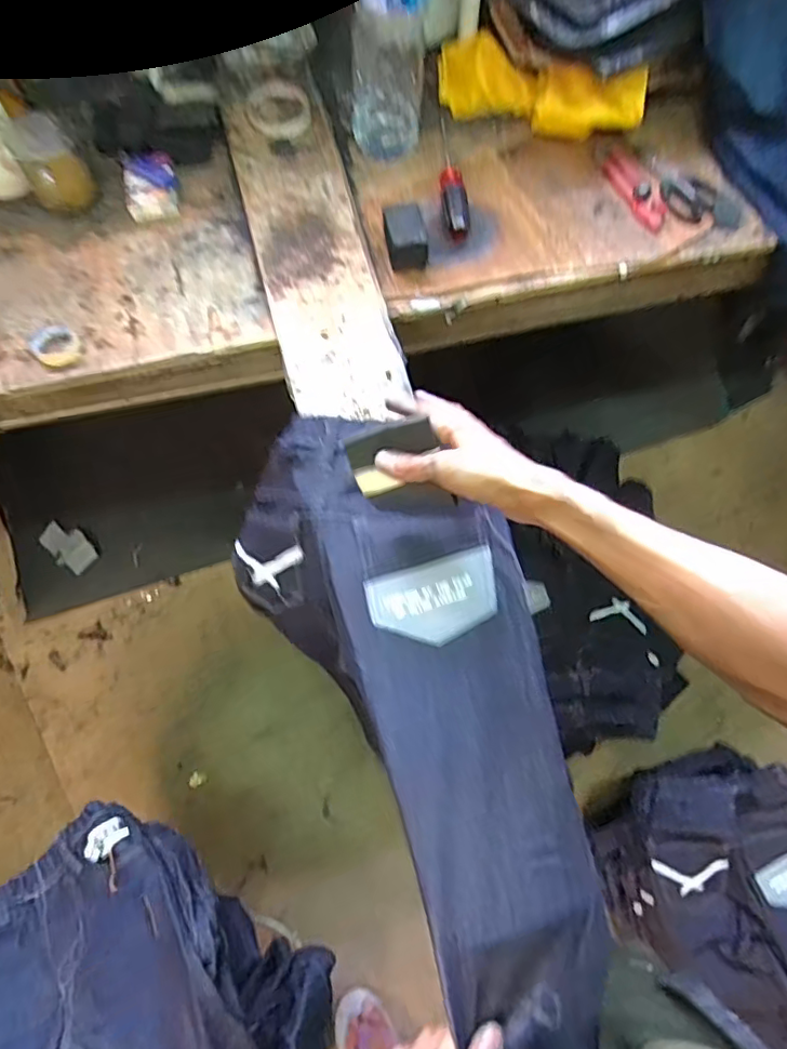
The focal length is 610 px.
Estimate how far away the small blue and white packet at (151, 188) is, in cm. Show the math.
Edges: (150, 152), (150, 222)
Actual span across the line of sight ~ 8.8 cm
Span in the image = 222 - 152 = 70 px
Depth = focal length * actual span / span in the image = 610 * 8.8 / 70 = 76.7 cm
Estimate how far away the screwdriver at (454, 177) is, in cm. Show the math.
Edges: (441, 109), (459, 243)
Actual span across the line of sight ~ 17.3 cm
Span in the image = sqrt((459 - 441)**2 + (243 - 109)**2) = 135 px
Depth = focal length * actual span / span in the image = 610 * 17.3 / 135 = 78.2 cm
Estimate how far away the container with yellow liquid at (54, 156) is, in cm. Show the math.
Edges: (22, 114), (79, 213)
Actual span across the line of sight ~ 13.5 cm
Span in the image = sqrt((79 - 22)**2 + (213 - 114)**2) = 114 px
Depth = focal length * actual span / span in the image = 610 * 13.5 / 114 = 72.2 cm
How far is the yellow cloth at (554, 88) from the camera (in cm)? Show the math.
Edges: (436, 69), (645, 107)
Actual span across the line of sight ~ 28.6 cm
Span in the image = sqrt((645 - 436)**2 + (107 - 69)**2) = 212 px
Depth = focal length * actual span / span in the image = 610 * 28.6 / 212 = 82.3 cm
